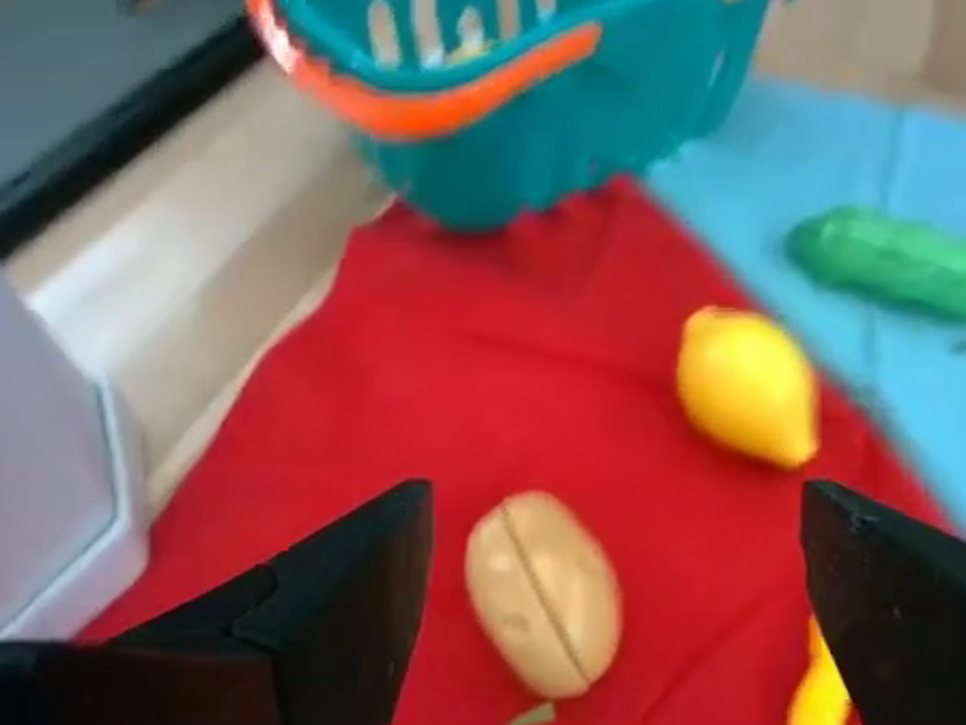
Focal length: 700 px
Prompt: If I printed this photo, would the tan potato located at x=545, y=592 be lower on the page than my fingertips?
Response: Yes.

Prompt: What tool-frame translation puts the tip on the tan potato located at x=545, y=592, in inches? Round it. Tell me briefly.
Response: The move is 0 inches left, 2 inches down and 2 inches forward.

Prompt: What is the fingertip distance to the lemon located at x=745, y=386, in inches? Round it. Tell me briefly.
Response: It measures 5 inches.

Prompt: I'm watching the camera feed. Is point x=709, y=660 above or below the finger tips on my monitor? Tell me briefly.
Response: Point x=709, y=660 appears below the finger tips in the frame.

